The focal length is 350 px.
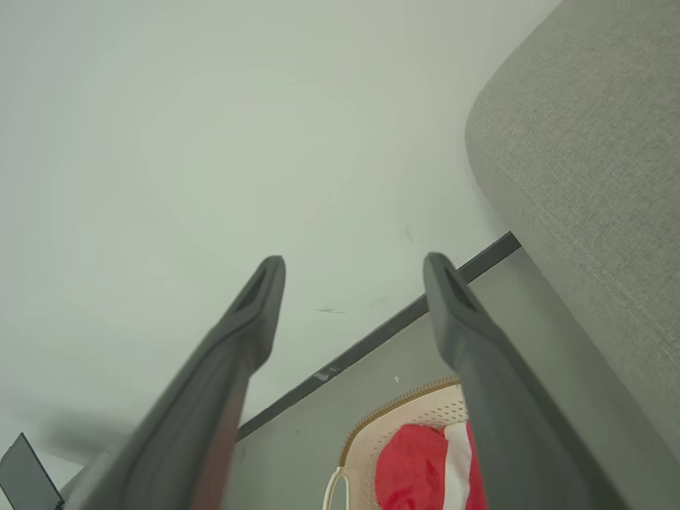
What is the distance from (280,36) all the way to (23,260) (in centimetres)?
65.8

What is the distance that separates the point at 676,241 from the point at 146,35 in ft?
1.843

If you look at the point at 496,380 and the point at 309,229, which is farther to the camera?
the point at 309,229

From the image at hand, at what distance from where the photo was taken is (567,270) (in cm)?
25.3

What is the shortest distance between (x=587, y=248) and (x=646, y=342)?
64mm

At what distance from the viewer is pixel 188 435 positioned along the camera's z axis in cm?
6.0

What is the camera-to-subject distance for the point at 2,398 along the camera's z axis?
100.4 centimetres

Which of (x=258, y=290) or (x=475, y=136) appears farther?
(x=475, y=136)

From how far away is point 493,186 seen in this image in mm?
370

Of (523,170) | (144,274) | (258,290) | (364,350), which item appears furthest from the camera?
(364,350)

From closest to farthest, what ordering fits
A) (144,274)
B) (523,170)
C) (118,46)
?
(523,170)
(118,46)
(144,274)

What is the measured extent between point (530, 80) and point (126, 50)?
483 mm

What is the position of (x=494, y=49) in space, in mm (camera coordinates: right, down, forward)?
(202, -268, 455)

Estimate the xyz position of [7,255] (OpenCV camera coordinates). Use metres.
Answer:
(-0.645, 0.001, 0.662)

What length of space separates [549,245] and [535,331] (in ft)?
1.188

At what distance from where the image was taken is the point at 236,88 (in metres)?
0.484

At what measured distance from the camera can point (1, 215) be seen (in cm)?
60.3

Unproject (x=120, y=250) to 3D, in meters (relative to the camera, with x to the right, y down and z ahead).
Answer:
(-0.417, -0.010, 0.665)

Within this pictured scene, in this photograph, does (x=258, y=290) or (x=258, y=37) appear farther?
(x=258, y=37)

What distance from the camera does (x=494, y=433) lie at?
65 millimetres

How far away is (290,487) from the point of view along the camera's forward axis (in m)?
0.841

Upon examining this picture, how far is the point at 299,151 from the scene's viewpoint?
21.48 inches

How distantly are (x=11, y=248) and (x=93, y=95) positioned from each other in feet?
1.277
